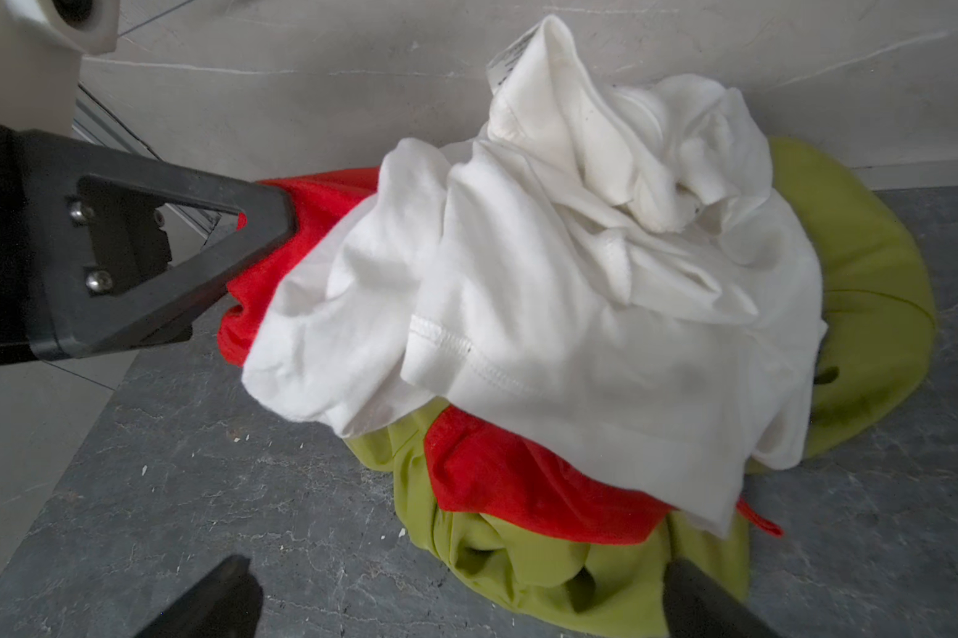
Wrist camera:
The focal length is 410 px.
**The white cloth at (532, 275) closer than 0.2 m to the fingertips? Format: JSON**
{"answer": true}

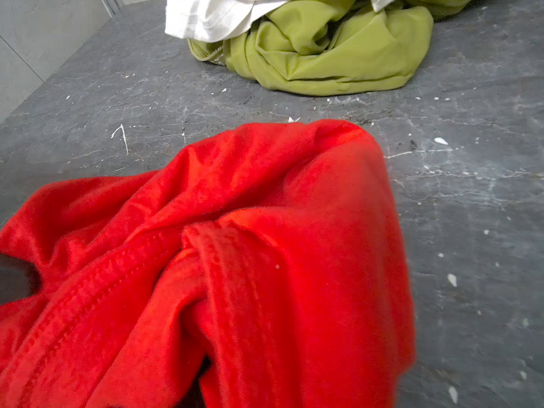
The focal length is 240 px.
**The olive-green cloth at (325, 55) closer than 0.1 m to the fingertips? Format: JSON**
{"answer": false}

